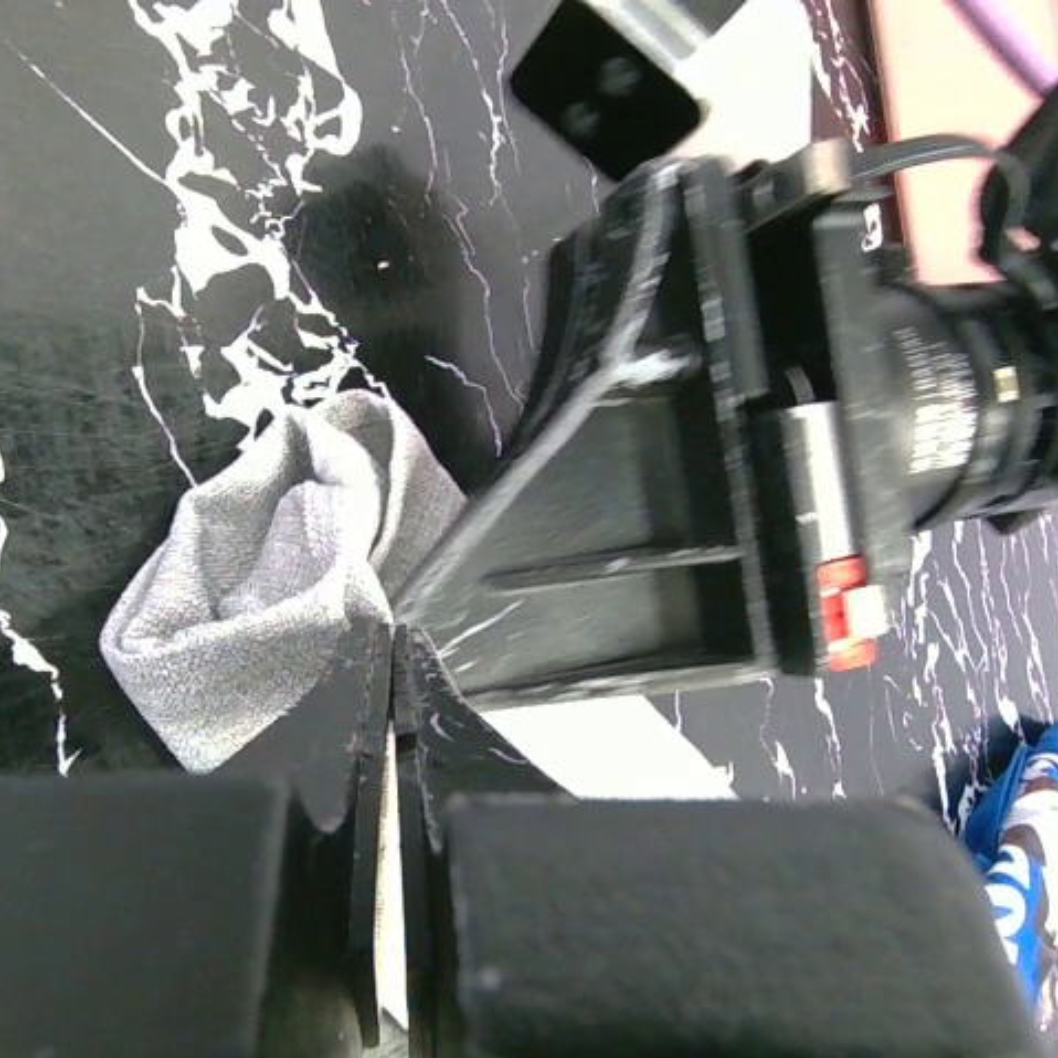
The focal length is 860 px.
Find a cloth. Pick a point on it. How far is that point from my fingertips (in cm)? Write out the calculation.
Where the fingertips would meet: pixel (398, 650), depth: about 14.9 cm
Cloth: pixel (301, 540), depth: about 17.5 cm
Ahead = object depth - fingertip depth = 17.5 - 14.9 = 2.6 cm
Right of the fingertips: about -2.0 cm
Down from the fingertips: about -1.9 cm
Distance = sqrt(ahead^2 + right^2 + down^2) = sqrt(2.6^2 + (-2.0)^2 + (-1.9)^2) = 3.8 cm
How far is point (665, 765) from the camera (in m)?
0.27
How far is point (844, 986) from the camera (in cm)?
3.0
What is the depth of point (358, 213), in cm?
21.5
